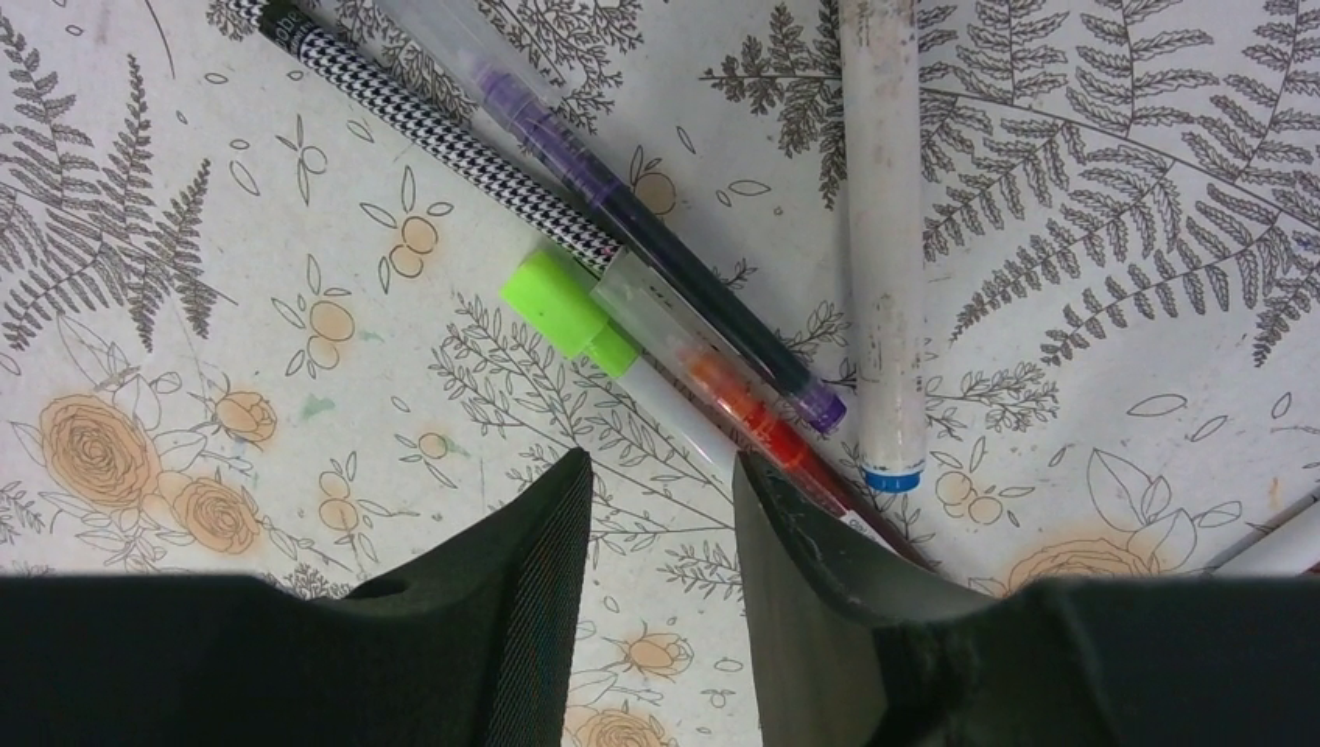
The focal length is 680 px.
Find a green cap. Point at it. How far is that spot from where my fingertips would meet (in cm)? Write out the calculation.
Where the fingertips would meet: at (662, 464), depth ≈ 14.9 cm
Green cap: at (542, 294), depth ≈ 15.6 cm
Forward = object depth − fingertip depth = 15.6 − 14.9 = 0.7 cm
Right of the fingertips ≈ -2.8 cm
Down from the fingertips ≈ -3.8 cm
Straight-line distance = √(forward² + right² + down²) = √(0.7² + (-2.8)² + (-3.8)²) = 4.8 cm
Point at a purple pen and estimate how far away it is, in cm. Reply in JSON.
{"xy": [768, 357], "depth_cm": 15.9}
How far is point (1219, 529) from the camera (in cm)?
16.5
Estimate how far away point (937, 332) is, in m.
0.16
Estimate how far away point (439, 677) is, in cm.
5.3
